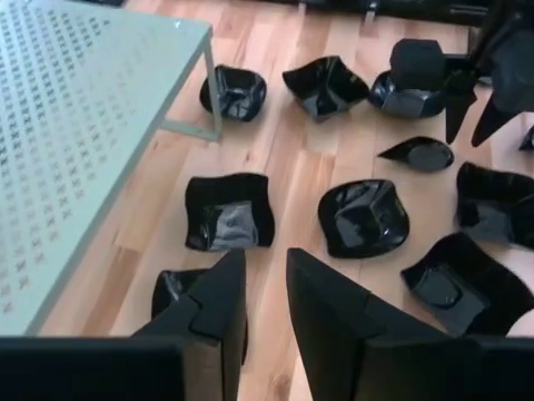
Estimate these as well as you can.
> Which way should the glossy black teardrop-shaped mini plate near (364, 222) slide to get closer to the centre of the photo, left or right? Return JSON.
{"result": "left"}
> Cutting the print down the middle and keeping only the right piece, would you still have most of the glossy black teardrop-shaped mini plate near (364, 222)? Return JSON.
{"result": "yes"}
